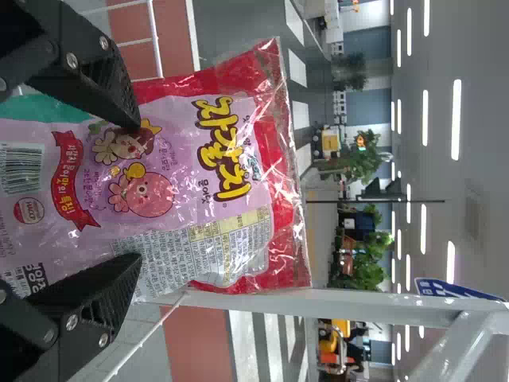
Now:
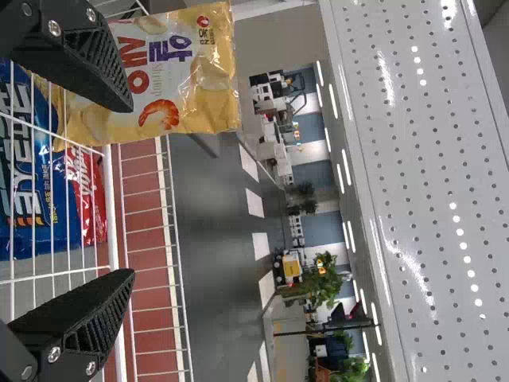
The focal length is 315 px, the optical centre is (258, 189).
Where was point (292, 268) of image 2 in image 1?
[330, 142]
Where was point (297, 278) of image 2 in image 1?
[334, 153]
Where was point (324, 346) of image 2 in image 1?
[352, 220]
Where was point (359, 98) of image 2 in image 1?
out of view
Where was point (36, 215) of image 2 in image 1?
out of view
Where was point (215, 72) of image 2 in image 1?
out of view
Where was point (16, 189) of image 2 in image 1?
out of view
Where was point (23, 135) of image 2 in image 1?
out of view
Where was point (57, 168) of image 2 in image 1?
out of view
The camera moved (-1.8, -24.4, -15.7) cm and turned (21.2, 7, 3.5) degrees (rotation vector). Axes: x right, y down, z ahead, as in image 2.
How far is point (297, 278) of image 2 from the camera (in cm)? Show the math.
Match in image 1: (334, 153)
Lens distortion: small
Corrected for the turn = (334, 153) rotated by (-21.2, -7, -3.5) degrees = (296, 268)
Parallax in y = 268 − 278 = -10 px
Pixels from centre = 268 − 189 = 79 px
Depth = (focal length × move down − pixels from centre × move ahead) / parallax = (315 × (-24.4) − 79 × (-15.7)) / (-10) = (-7686 − (-1240.3)) / (-10) = -6445.7 / (-10) = 644.6 cm
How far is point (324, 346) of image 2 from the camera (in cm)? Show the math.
Match in image 1: (352, 220)
Lens distortion: small
Corrected for the turn = (352, 220) rotated by (-21.2, -7, -3.5) degrees = (324, 340)
Parallax in y = 340 − 346 = -6 px, too small to triangulate
Estimated depth ≈ 721.3 cm
